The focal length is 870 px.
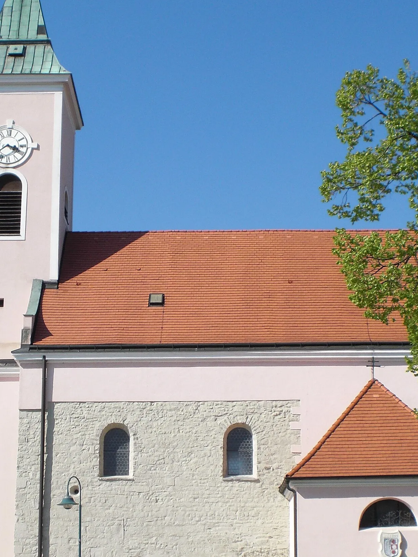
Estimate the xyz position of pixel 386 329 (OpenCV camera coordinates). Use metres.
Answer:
(5.02, 1.44, 24.39)

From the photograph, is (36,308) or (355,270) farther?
(36,308)

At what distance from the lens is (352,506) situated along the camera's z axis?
67.3 ft

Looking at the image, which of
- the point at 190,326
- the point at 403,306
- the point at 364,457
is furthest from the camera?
the point at 190,326

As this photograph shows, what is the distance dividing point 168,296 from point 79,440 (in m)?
5.04

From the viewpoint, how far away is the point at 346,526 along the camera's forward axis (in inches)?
802

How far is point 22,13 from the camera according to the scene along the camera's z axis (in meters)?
29.5

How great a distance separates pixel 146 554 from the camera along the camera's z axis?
73.7 feet

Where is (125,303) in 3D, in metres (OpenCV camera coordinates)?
(-2.46, 0.75, 25.60)

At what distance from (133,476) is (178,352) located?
141 inches

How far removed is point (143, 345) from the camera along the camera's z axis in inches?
945

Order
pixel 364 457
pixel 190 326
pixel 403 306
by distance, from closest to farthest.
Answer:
pixel 403 306 < pixel 364 457 < pixel 190 326

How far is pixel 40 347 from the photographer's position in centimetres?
2400

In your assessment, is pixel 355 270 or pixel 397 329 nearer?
pixel 355 270

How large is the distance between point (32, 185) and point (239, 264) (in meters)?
6.78

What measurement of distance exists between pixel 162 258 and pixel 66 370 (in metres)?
5.12

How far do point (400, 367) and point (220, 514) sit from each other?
21.0 feet

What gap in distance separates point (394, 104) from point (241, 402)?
417 inches

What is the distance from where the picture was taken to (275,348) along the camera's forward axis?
23.9 metres

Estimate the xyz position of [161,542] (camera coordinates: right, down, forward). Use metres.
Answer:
(-1.26, 6.94, 22.53)

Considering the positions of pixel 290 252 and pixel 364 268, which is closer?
pixel 364 268

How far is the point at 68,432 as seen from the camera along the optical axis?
77.4 feet

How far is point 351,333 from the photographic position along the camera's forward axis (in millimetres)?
24285
